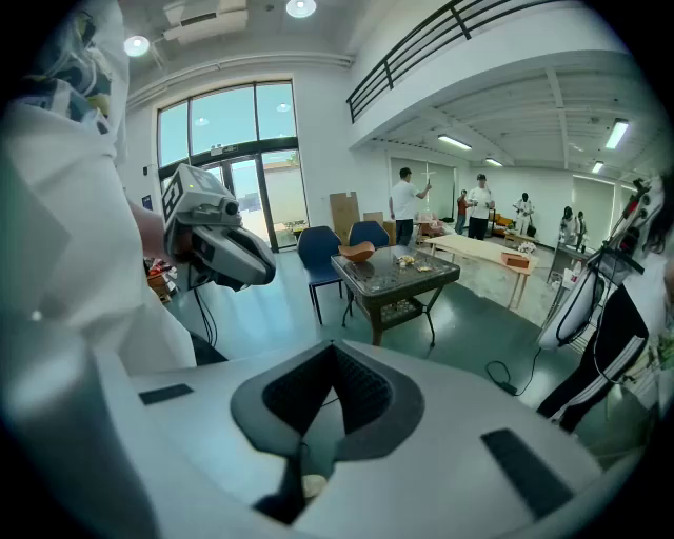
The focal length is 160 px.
What's the z-distance of the spot at (229, 153) from the camera in feet?
=> 9.2 ft
Between the spot at (389, 138) and the table at (404, 276), which is nearer the lens?
=> The table at (404, 276)
If I'm looking through this camera, how far away is the spot at (311, 153) in feet?
=> 10.7 ft
The spot at (305, 331) or the spot at (224, 161), which one's closer?
=> The spot at (305, 331)
For this photo, is the spot at (345, 216) or the spot at (278, 346) closer to the camera?
=> The spot at (278, 346)
Give an estimate of the distance between the table at (404, 276) and the spot at (224, 161). In feet, please.
=> 14.5 ft
If I drew a straight line from the spot at (311, 153) to the spot at (229, 153), how long would it be in feet?
=> 6.4 ft
